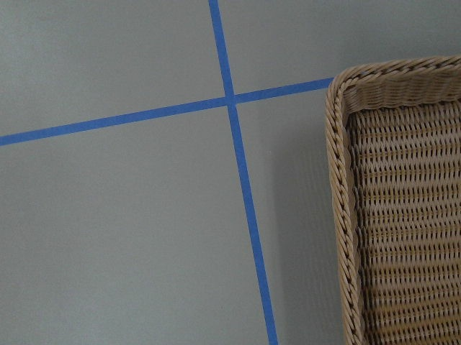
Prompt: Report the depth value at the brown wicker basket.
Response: Approximately 352 mm.

